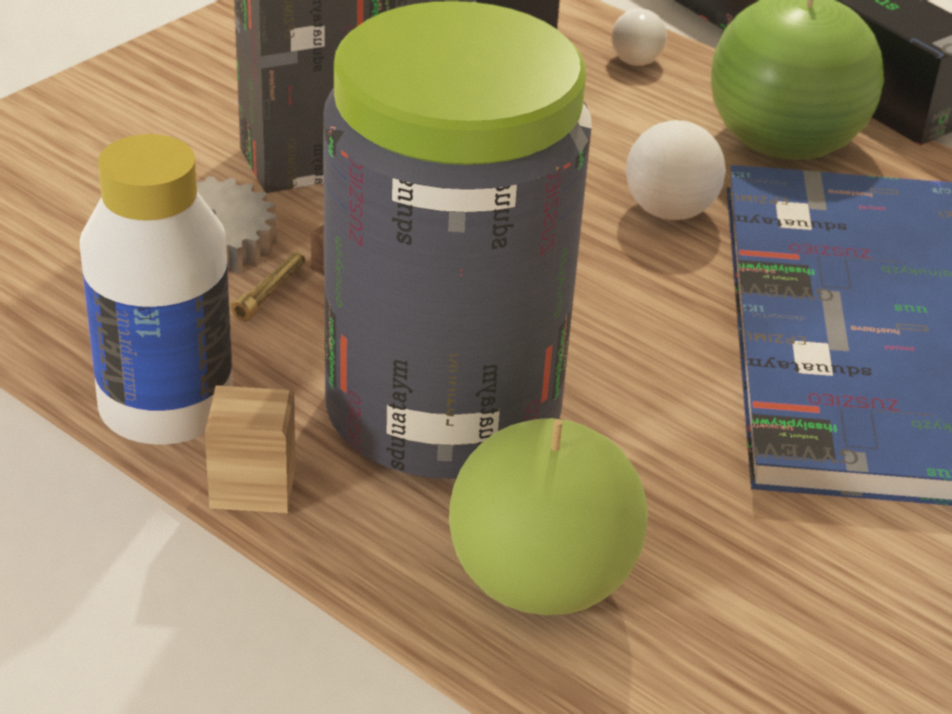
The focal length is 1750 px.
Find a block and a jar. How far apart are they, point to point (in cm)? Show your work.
Block: pixel (251, 449), depth ≈ 55.3 cm
Jar: pixel (450, 229), depth ≈ 51.7 cm
Difference in the image plane ≈ 9.2 cm
Depth difference = 55.3 - 51.7 = 3.6 cm
Distance = √(difference in the image plane² + depth difference²) = √(9.2² + 3.6²) = 9.9 cm
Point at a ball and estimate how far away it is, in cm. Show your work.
Location: (675, 170)
Opposite edges: (626, 170), (724, 170)
Size in pixels = 724 - 626 = 98 px
Actual size ≈ 3.9 cm
Depth = focal length · actual size / size in pixels = 1750 · 3.9 / 98 = 69.6 cm
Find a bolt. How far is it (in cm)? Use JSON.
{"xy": [256, 297], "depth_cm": 65.0}
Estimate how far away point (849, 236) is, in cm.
69.1
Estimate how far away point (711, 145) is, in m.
0.695
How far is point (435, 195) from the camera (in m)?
0.510
